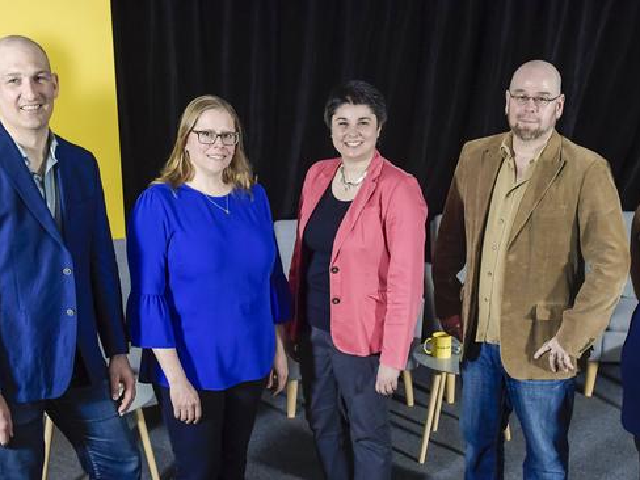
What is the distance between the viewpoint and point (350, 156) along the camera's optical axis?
2.08m

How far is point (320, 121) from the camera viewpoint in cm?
405

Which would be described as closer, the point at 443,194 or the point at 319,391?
the point at 319,391

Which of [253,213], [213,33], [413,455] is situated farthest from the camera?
[213,33]

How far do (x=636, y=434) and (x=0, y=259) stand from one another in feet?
5.66

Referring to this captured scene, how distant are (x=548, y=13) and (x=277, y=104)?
1.66 m

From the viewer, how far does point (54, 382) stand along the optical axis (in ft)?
5.73

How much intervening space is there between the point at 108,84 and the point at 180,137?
154 cm

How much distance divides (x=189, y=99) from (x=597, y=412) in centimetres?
261

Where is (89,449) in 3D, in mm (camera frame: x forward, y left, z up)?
(1905, 592, -540)

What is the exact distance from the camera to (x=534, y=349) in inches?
77.9

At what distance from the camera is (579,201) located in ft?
6.30

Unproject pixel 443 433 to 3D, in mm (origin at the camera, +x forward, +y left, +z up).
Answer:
(3282, -566, -884)

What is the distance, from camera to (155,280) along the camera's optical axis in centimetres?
187

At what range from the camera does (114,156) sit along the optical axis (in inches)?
136

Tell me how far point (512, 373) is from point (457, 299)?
36 centimetres

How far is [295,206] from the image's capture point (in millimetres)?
4222

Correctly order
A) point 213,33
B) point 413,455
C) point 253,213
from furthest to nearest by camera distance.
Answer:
1. point 213,33
2. point 413,455
3. point 253,213

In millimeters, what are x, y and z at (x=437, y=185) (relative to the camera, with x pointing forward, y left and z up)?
(4330, -707, 328)

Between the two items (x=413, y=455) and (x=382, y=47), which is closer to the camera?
(x=413, y=455)

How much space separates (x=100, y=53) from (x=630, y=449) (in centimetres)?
292

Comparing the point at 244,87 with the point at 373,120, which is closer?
the point at 373,120

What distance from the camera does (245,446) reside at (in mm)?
2119
